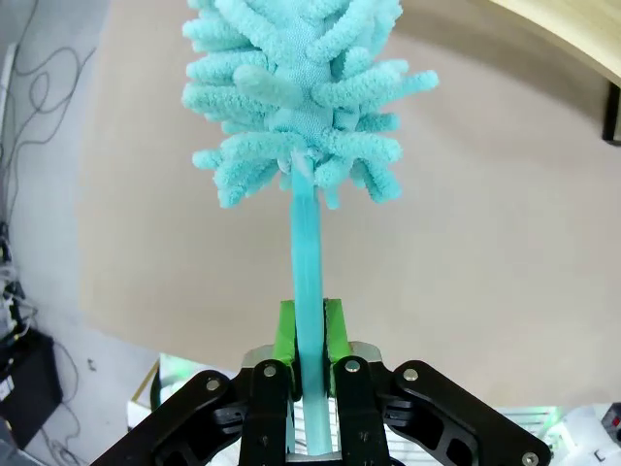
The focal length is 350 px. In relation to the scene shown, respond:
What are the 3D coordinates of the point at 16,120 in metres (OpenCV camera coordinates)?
(-1.195, -0.478, 1.013)

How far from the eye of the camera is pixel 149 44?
313 millimetres

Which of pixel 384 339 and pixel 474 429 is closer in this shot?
pixel 474 429

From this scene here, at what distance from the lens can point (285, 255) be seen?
0.37m

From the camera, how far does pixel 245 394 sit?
0.10 m

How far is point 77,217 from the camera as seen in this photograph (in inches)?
14.50

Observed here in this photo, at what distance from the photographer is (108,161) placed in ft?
1.15

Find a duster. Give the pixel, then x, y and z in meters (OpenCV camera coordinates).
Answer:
(296, 87), at (-0.004, -0.044, 0.097)

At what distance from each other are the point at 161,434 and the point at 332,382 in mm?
58

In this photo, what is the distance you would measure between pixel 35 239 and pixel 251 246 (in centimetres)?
130.4

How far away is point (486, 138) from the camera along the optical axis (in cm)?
32.9

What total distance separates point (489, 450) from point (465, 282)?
1.075ft

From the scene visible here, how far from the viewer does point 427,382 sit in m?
0.10

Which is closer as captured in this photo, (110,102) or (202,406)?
(202,406)

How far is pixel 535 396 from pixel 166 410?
0.54 metres

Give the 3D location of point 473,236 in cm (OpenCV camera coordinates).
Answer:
(17.7, -0.2, 35.7)

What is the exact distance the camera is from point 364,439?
80mm

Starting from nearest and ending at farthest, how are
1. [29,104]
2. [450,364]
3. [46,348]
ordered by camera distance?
[450,364]
[29,104]
[46,348]
